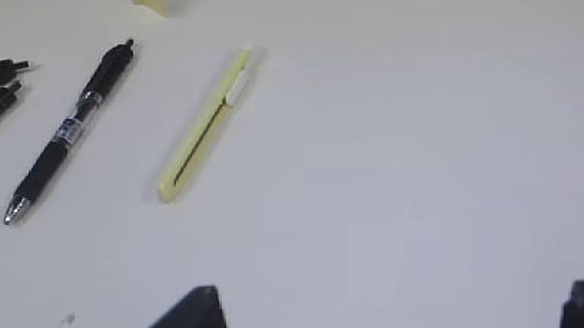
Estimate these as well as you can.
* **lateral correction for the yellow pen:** left
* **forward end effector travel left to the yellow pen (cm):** 27
